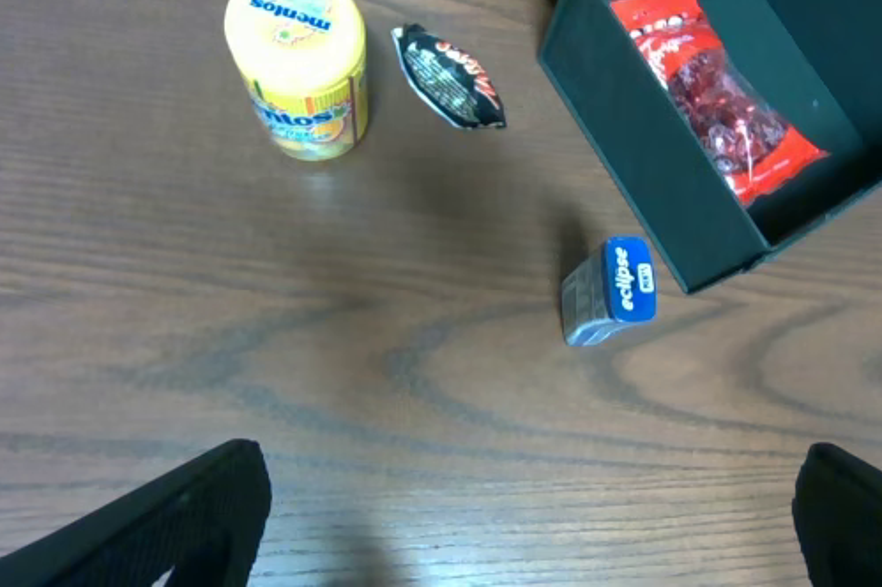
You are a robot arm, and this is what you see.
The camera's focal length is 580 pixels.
Would 'it's to the left of the black snack packet at pixel <446, 75>' be a correct hint for locating the lid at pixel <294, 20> in this photo?
Answer: Yes
From the viewpoint of someone facing the lens, which side is the lid on when compared to the black snack packet at pixel <446, 75>, left or right?
Answer: Right
